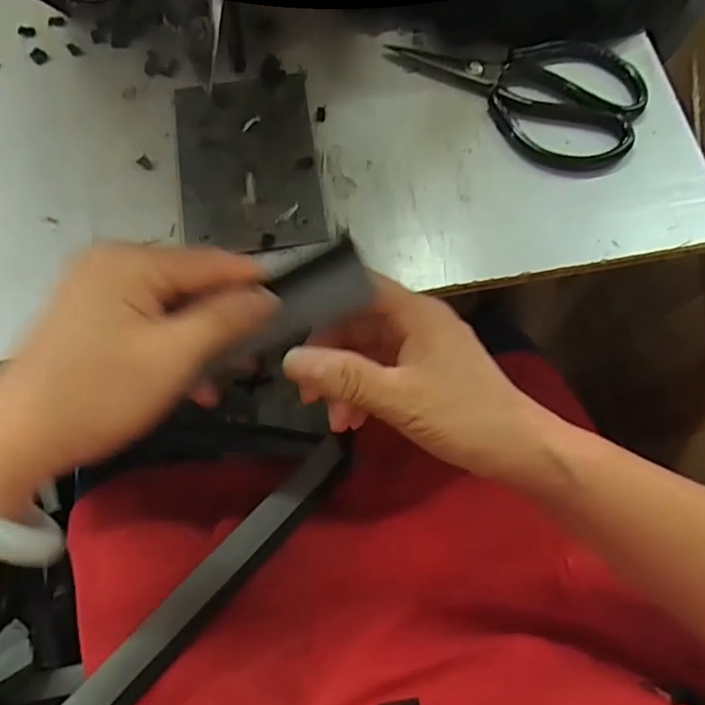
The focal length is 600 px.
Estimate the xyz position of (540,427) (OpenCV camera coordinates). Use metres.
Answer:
(0.086, 0.034, 0.273)

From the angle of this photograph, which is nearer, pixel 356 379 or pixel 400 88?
pixel 356 379

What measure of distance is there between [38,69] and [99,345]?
328 mm

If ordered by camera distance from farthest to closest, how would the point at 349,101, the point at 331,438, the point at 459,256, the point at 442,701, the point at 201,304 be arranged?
the point at 331,438 > the point at 349,101 > the point at 459,256 > the point at 442,701 > the point at 201,304

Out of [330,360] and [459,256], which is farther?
[459,256]

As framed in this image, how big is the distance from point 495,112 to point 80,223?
0.954ft

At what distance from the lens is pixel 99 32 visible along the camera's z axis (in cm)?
45.0

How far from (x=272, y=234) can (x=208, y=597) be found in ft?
0.88

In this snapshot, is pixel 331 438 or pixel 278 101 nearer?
pixel 278 101

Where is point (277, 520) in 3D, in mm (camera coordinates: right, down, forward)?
(-60, 135, 477)

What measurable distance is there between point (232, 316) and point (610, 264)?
24.7 cm

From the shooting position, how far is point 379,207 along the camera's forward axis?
0.39 meters

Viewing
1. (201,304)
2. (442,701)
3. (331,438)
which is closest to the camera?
(201,304)

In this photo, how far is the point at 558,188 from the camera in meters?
0.40

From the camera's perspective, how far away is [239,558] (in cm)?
45.2

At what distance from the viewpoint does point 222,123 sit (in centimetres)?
41.5

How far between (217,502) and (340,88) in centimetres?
34.6

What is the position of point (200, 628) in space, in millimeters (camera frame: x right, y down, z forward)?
(-110, 199, 429)

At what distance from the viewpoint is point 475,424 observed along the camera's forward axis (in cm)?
27.0

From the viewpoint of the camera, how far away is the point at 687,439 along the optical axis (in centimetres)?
51.7

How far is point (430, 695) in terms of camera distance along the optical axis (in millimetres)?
326

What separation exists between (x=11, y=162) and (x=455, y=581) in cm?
42.4

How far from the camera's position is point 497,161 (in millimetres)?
405
